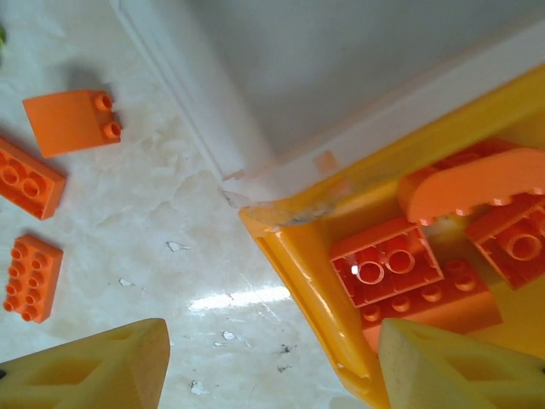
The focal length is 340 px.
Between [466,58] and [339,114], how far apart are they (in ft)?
0.268

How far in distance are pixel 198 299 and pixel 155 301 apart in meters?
0.034

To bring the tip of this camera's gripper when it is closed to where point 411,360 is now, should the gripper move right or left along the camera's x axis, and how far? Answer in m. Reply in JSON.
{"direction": "right", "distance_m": 0.030}

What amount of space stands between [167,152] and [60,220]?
3.92 inches

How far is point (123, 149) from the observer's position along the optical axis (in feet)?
0.680

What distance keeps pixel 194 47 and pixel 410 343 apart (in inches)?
5.97

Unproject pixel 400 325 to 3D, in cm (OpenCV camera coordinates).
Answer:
(3.2, 2.9, 8.3)

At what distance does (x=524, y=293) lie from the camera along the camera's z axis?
0.572 feet

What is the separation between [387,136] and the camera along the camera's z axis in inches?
4.06

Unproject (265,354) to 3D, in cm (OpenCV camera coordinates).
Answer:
(-0.5, 10.1, 23.0)

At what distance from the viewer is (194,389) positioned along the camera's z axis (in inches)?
9.96

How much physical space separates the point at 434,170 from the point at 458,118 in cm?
5.3

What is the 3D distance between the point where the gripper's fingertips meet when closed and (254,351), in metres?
0.153

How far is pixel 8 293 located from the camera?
0.242 meters

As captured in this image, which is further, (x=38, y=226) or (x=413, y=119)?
(x=38, y=226)

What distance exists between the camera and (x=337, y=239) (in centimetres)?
19.3

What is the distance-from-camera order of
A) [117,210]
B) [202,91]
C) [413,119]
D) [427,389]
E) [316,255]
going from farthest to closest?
[117,210], [316,255], [202,91], [413,119], [427,389]

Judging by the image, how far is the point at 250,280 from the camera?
0.709 ft

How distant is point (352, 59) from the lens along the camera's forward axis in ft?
0.548

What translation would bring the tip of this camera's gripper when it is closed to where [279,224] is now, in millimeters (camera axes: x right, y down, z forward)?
(2, -29, 35)

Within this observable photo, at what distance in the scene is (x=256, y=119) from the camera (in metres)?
0.185

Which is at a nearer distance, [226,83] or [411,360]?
[411,360]

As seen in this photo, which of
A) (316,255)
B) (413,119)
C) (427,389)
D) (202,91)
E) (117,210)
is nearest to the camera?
(427,389)

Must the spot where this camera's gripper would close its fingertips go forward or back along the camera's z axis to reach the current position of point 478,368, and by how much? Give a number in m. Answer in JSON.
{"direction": "back", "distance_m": 0.023}

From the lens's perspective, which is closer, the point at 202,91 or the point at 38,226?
the point at 202,91

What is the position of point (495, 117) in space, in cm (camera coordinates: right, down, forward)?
(6.5, -2.7, 9.7)

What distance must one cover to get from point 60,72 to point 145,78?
5.7 cm
